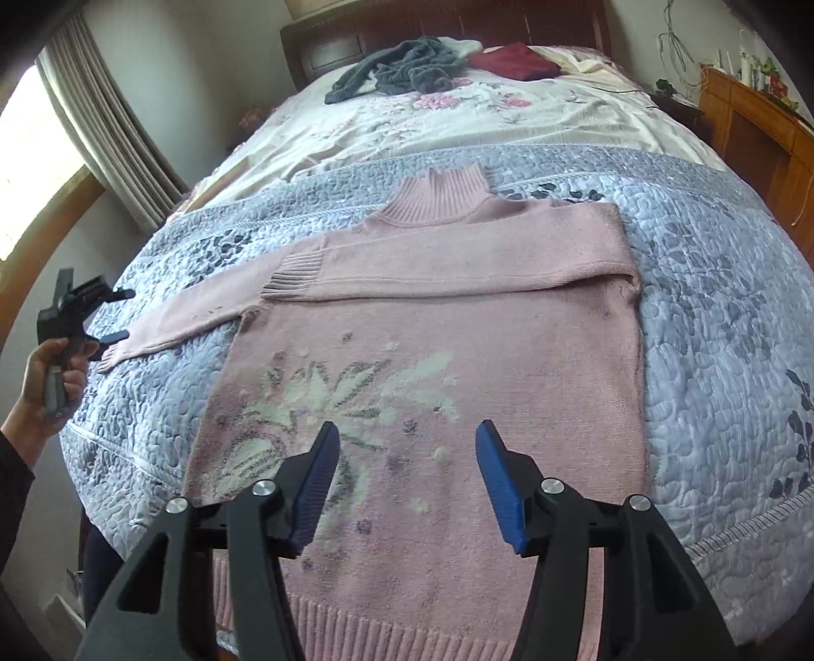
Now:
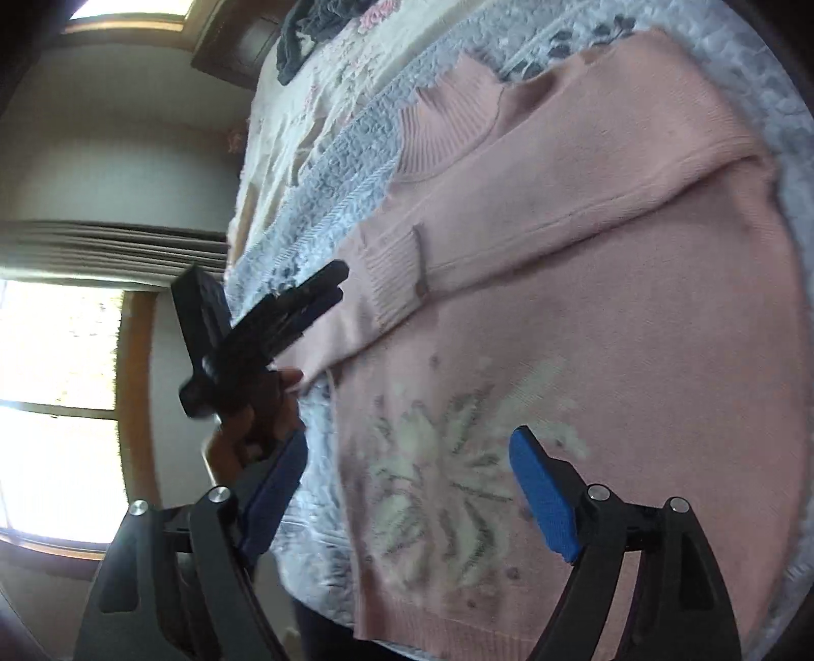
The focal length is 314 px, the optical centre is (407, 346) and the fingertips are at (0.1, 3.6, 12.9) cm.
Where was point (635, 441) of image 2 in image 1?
[496, 417]
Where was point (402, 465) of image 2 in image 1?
[279, 412]
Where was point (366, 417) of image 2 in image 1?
[261, 364]
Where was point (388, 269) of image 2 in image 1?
[335, 268]
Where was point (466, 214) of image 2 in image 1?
[418, 256]
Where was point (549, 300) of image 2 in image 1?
[456, 320]
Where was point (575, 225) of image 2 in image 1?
[491, 283]
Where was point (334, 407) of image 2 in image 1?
[231, 349]
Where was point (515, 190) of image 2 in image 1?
[461, 255]
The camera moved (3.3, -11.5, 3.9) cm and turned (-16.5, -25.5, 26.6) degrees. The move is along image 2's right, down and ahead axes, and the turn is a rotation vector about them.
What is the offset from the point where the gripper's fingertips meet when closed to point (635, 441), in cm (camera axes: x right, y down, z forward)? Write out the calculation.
In image 1: (496, 417)
Lens distortion: too large to triangulate
Depth by eye ≈ 13.3 cm
Right of the camera ≈ 12.6 cm
Down from the camera ≈ 5.2 cm
From the fingertips = (right, down, depth) - fingertips = (12.6, 5.2, 13.3) - (0.1, 3.6, 12.9) = (12.5, 1.6, 0.4) cm
Between the fingers? no
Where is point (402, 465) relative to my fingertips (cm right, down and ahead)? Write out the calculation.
In image 1: (279, 412)
Lens distortion: small
With the camera's turn undone = (279, 412) rotated by (16.5, 25.5, -26.6) degrees = (442, 336)
Parallax in y = 336 - 465 = -129 px
Pixels from centre = 336 - 346 = -10 px
Depth = (focal length · move down - pixels from centre · move ahead) / parallax = (314 · (-11.5) - (-10) · 3.9) / (-129) = (-3611 - (-39)) / (-129) = -3572 / (-129) = 27.7 cm
Right of the camera ≈ -0.4 cm
Down from the camera ≈ 11.1 cm
From the fingertips = (right, down, depth) - fingertips = (-0.4, 11.1, 27.7) - (0.1, 3.6, 12.9) = (-0.5, 7.5, 14.8) cm
Between the fingers? no
